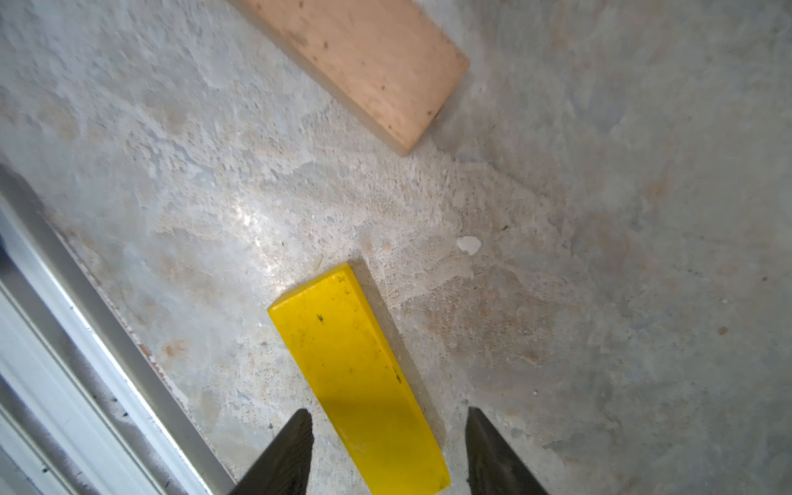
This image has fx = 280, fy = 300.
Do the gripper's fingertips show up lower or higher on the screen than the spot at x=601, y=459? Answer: higher
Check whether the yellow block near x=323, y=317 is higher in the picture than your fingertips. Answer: yes
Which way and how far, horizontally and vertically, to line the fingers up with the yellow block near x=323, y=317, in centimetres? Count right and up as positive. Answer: [-2, 3]
